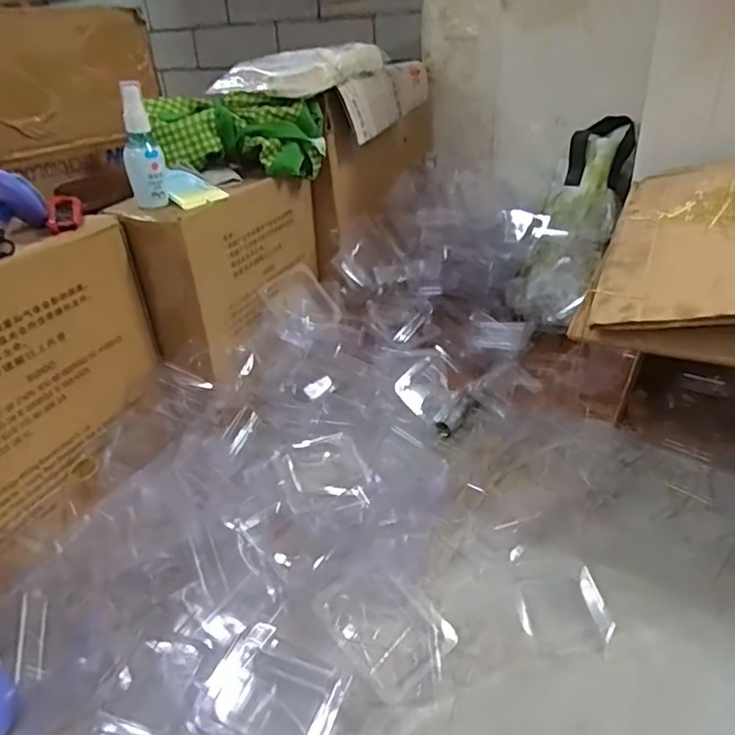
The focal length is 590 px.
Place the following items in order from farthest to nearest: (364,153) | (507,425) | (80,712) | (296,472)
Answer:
(364,153)
(507,425)
(296,472)
(80,712)

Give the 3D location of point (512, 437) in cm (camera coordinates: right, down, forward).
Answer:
(16.6, 8.1, 67.2)

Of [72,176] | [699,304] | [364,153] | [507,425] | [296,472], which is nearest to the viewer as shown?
[699,304]

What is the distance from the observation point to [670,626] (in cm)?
47.0

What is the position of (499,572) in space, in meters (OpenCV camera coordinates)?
(0.118, 0.183, 0.525)

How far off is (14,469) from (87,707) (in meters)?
0.223

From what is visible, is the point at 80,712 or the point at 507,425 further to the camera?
the point at 507,425

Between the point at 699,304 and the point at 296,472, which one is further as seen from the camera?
the point at 296,472

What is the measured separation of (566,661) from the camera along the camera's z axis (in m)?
0.447

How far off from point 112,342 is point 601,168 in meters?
0.727

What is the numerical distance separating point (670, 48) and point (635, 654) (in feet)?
2.388

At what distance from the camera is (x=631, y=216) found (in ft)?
2.195

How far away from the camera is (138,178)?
61.7 cm

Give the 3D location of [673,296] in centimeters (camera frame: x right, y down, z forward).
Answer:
(26.5, -6.2, 50.8)

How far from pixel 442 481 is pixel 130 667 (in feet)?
1.048

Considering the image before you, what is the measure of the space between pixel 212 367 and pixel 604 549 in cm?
45.3

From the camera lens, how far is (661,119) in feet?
2.631

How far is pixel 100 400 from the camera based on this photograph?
61.8 centimetres

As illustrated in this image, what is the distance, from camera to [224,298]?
68.4 centimetres

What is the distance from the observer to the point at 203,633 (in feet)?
1.536

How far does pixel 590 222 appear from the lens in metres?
0.864

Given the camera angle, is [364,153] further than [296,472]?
Yes

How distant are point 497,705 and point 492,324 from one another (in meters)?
0.582
